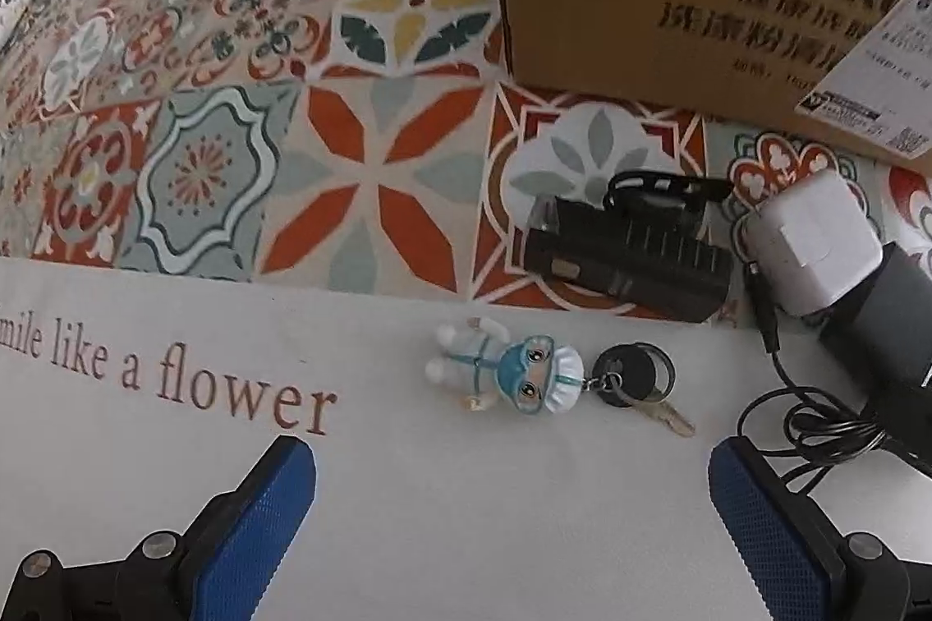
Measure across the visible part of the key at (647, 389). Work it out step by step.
Real size: about 2.3 cm
Endpoints: (638, 411), (664, 354)
Size in pixels = sqrt((664 - 638)^2 + (411 - 354)^2) = 63 px
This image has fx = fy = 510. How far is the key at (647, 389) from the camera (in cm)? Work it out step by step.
Depth = focal length * real size / size in pixels = 510 * 2.3 / 63 = 18.6 cm
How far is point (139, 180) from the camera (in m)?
0.206
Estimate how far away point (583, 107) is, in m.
0.201
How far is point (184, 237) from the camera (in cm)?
19.7
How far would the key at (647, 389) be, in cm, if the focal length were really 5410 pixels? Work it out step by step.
Depth = focal length * real size / size in pixels = 5410 * 2.3 / 63 = 197.5 cm
